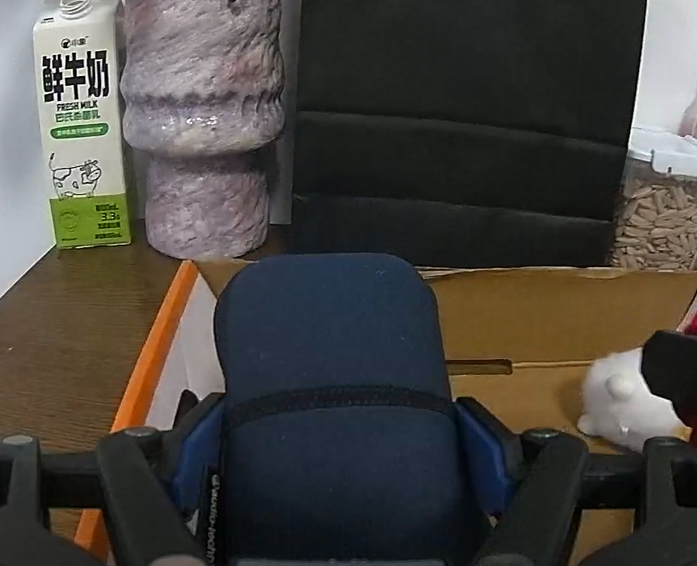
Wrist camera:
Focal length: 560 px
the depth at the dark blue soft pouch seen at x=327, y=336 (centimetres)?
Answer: About 15.0 centimetres
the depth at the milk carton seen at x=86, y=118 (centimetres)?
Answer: About 41.5 centimetres
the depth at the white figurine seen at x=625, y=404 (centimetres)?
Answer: About 25.7 centimetres
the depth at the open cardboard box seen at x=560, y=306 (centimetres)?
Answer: About 32.2 centimetres
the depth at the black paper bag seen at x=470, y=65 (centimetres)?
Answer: About 37.4 centimetres
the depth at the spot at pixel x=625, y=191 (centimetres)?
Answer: About 41.4 centimetres
